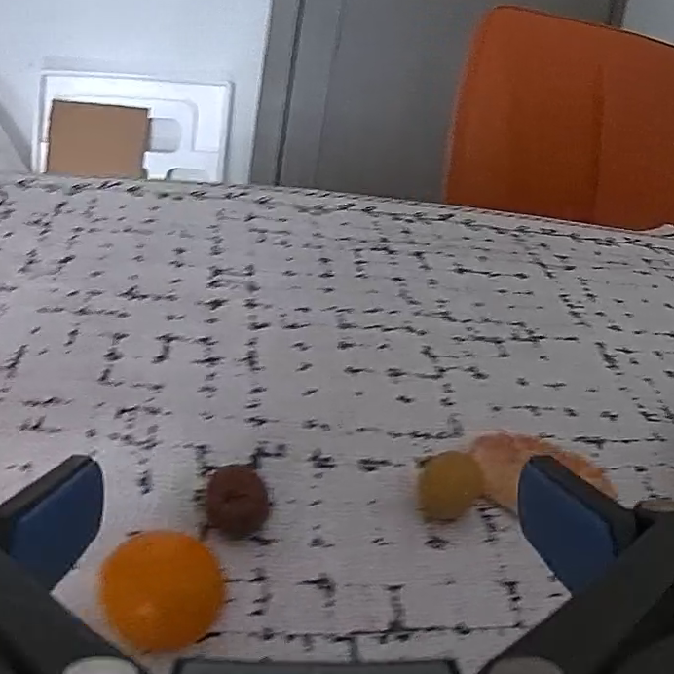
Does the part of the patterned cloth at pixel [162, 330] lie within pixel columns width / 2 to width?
no
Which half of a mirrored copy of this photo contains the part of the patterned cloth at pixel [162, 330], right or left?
right
